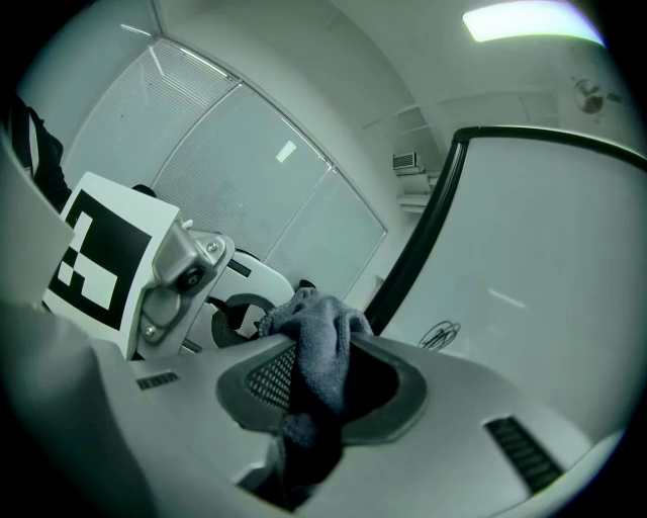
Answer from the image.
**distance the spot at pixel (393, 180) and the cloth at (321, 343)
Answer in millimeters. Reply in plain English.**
As the crow flies, the spot at pixel (393, 180) to the cloth at (321, 343) is 2179 mm.

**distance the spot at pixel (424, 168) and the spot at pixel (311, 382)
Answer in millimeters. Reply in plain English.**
As the crow flies, the spot at pixel (424, 168) to the spot at pixel (311, 382) is 2289 mm.

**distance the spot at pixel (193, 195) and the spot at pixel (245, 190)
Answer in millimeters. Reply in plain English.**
As the crow flies, the spot at pixel (193, 195) to the spot at pixel (245, 190) is 412 mm.

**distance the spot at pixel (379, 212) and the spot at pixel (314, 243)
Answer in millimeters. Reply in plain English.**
As the crow flies, the spot at pixel (379, 212) to the spot at pixel (314, 243) is 936 mm.

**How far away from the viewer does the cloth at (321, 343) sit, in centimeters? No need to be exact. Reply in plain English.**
The camera sees the cloth at (321, 343) at a depth of 8 cm.

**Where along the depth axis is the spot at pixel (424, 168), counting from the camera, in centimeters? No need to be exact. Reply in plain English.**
The spot at pixel (424, 168) has a depth from the camera of 156 cm.

